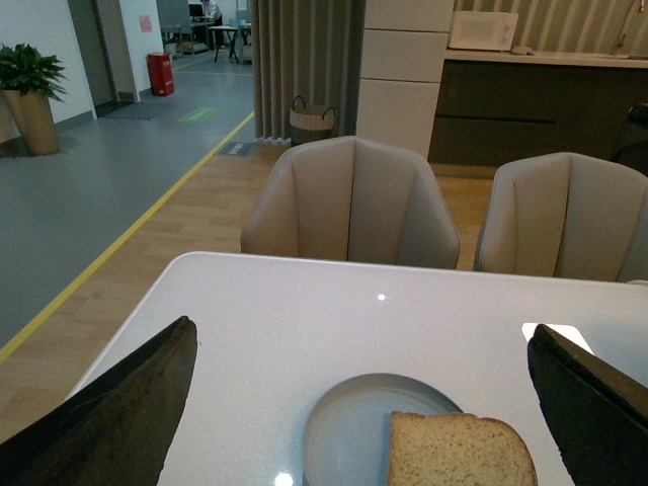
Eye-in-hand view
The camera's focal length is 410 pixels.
the bread seen at 453,450 relative offset (hand frame) - right 4.8 inches, down 12.2 inches and forward 6.8 inches
the plate seen at 345,448 forward distance from tips along the approach axis - 7.7 inches
up-down alignment to the plate seen at 345,448, tool frame - down 13.4 inches
